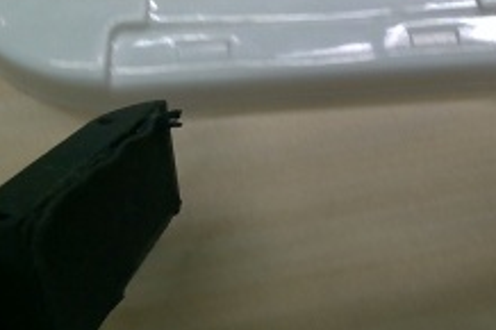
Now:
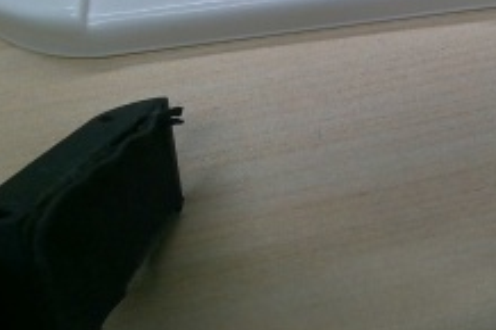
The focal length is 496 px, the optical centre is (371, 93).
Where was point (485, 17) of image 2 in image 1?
[489, 94]
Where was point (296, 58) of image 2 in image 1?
[310, 124]
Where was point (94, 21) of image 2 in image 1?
[116, 81]
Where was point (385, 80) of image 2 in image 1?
[394, 153]
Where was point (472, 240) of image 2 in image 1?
[470, 315]
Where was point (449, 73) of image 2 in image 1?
[454, 149]
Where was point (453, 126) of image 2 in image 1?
[457, 202]
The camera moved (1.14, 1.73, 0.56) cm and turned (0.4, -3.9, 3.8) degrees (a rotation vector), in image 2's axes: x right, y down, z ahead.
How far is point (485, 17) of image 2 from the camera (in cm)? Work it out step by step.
Match in image 1: (489, 94)
Lens distortion: small
Without the rotation = (489, 94) rotated by (-0.4, 3.9, -3.8) degrees = (525, 88)
Shift in y = 88 - 17 = 71 px
Pixels from centre = 88 - 93 = -5 px
Depth = (focal length × move down - pixels from centre × move ahead) / shift = (496 × 1.73 - (-5) × 0.56) / 71 = (858.08 - (-2.8)) / 71 = 860.88 / 71 = 12.1 cm
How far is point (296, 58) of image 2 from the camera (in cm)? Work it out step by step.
Match in image 1: (310, 124)
Lens distortion: small
Without the rotation = (310, 124) rotated by (-0.4, 3.9, -3.8) degrees = (346, 130)
Shift in y = 130 - 58 = 72 px
Pixels from centre = 130 - 93 = 37 px
Depth = (focal length × move down - pixels from centre × move ahead) / shift = (496 × 1.73 - 37 × 0.56) / 72 = (858.08 - 20.72) / 72 = 837.36 / 72 = 11.6 cm
